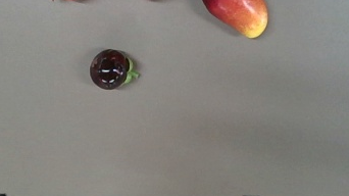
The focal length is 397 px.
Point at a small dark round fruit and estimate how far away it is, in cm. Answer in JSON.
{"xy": [109, 70], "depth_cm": 59.3}
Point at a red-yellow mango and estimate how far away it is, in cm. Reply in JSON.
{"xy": [234, 2], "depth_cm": 56.1}
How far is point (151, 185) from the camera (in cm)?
67.4
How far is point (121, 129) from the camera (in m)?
0.661
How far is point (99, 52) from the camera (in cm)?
64.1
